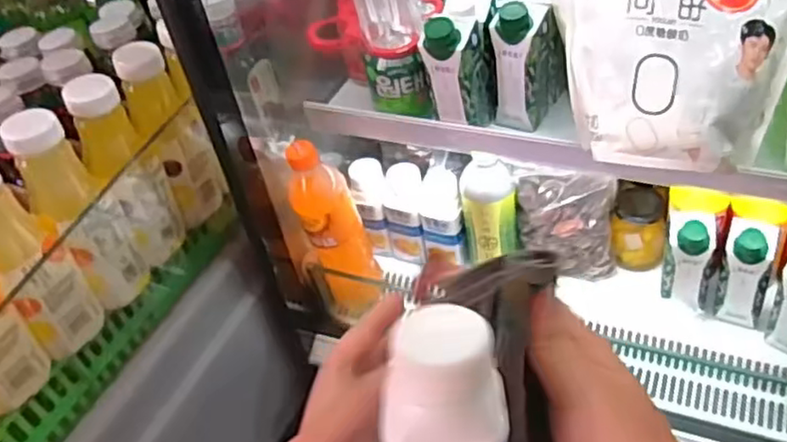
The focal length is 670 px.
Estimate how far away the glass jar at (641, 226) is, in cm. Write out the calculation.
Edges: (639, 183), (635, 271)
Actual size ~ 11.1 cm
Size in the image = sqrt((639 - 635)**2 + (271 - 183)**2) = 88 px
Distance from the camera = focal length * actual size / size in the image = 670 * 11.1 / 88 = 84.5 cm
